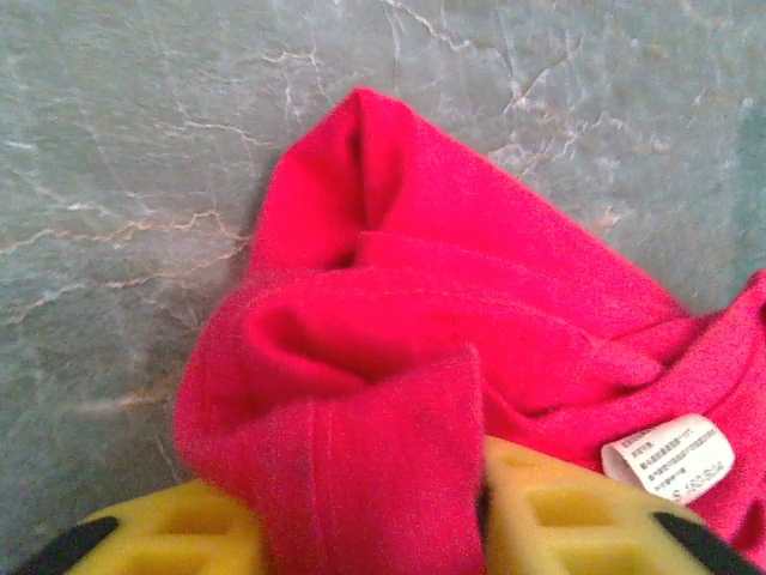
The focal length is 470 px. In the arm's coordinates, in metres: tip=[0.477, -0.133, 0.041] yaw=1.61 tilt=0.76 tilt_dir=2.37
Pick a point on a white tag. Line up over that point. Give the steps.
White tag: at (670, 461)
Where the gripper would land: (326, 436)
Error right in the image ≈ 0.067 m
Error up in the image ≈ -0.007 m
Image right, in the arm's axes = (cos(yaw), sin(yaw)) = (cos(1.61), sin(1.61)) = (-0.039, 0.999)
Image up, in the arm's axes = (-sin(yaw), cos(yaw)) = (-0.999, -0.039)
Move = error right * image right + error up * image up = 0.067 * (-0.039, 0.999) + (-0.007) * (-0.999, -0.039) = (0.004, 0.067) m
Target = tip + move = (0.477, -0.133) + (0.004, 0.067) = (0.481, -0.066) m
Length of the move = sqrt(0.004^2 + 0.067^2) = 0.067 m
Lined up already (within 0.02 m)? 0.067 >= 0.02, so no
